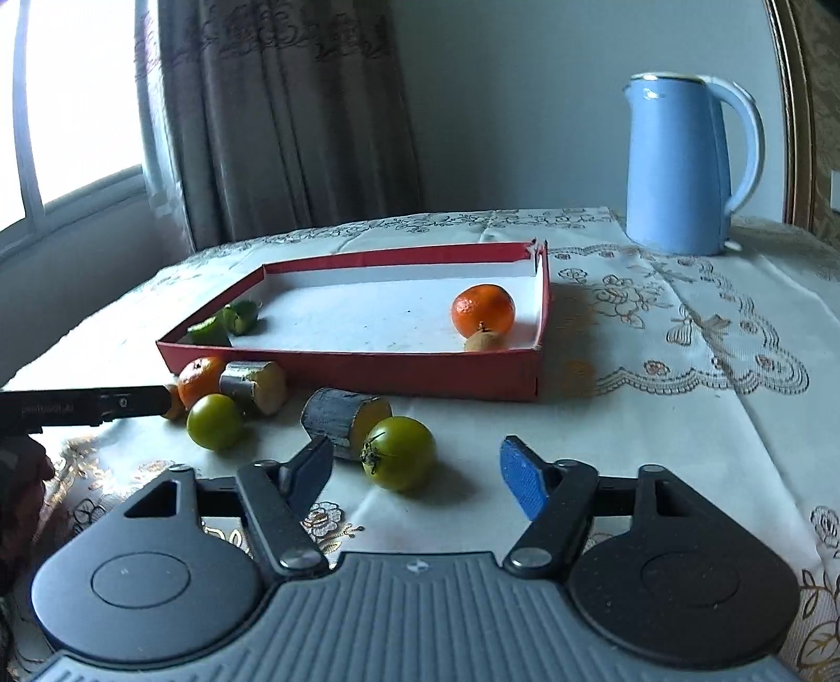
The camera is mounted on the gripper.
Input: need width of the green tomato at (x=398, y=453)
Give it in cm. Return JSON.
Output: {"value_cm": 3.2}
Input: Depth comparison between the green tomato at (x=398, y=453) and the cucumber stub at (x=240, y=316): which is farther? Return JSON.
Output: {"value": "cucumber stub"}
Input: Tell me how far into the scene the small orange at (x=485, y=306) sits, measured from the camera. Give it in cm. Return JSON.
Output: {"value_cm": 26.1}
